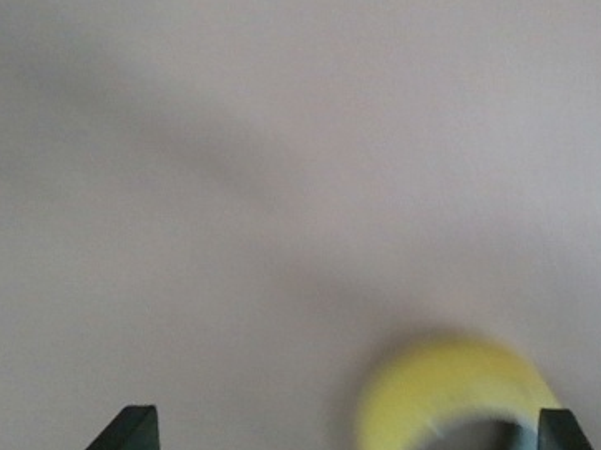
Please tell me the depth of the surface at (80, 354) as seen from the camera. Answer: roughly 0.342 m
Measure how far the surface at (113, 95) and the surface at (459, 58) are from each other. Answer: roughly 0.163 m
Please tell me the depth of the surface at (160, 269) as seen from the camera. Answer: roughly 0.330 m
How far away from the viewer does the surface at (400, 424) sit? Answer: roughly 0.299 m
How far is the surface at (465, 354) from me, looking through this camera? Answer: roughly 0.317 m
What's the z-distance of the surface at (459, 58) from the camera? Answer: roughly 0.297 m
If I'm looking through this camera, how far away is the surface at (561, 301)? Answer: roughly 0.320 m
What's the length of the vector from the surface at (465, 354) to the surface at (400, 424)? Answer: roughly 0.049 m
